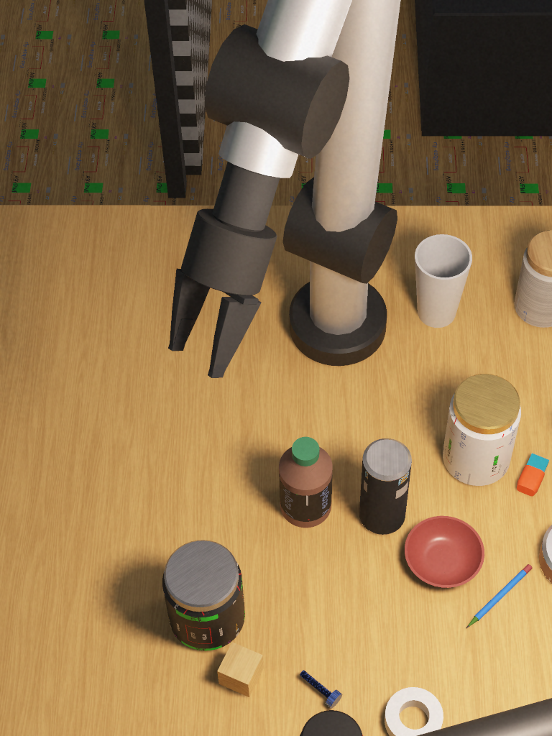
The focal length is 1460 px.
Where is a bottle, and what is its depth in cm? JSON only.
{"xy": [305, 484], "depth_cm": 159.5}
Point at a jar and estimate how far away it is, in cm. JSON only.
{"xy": [481, 429], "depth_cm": 159.5}
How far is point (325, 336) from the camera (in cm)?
177.9
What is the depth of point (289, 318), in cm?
180.6
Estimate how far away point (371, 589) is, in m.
1.628
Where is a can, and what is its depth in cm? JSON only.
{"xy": [384, 486], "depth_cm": 156.7}
